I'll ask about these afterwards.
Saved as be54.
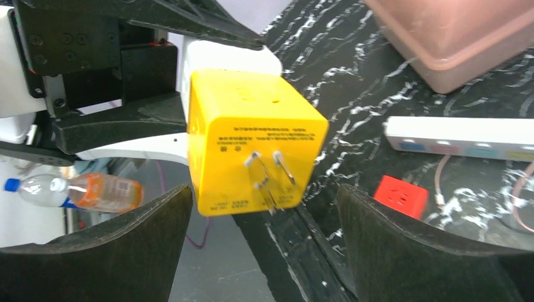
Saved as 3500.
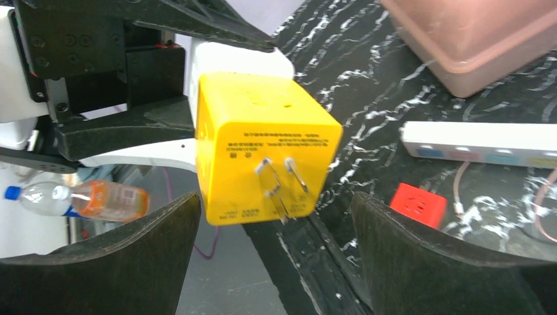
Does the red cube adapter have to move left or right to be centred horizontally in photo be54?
left

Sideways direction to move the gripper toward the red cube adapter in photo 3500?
right

